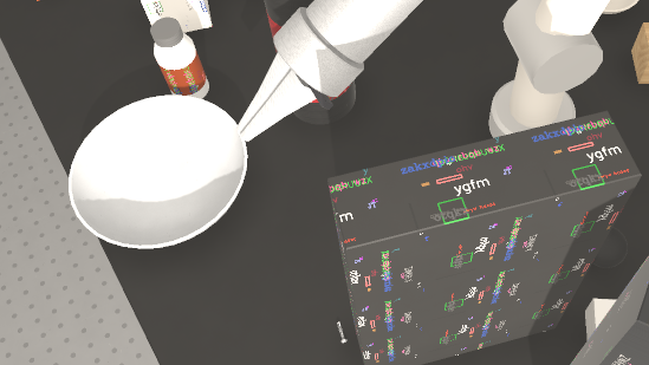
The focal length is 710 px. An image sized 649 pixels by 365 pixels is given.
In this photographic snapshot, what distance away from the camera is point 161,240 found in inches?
27.82

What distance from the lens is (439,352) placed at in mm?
618

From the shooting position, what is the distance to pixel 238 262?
706mm

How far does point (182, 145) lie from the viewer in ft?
2.546

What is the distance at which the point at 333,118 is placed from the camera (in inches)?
30.43

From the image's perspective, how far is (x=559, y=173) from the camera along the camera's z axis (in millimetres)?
407

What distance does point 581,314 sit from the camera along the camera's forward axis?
645mm

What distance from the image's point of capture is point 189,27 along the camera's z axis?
2.812 ft

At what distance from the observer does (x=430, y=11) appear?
2.773 ft
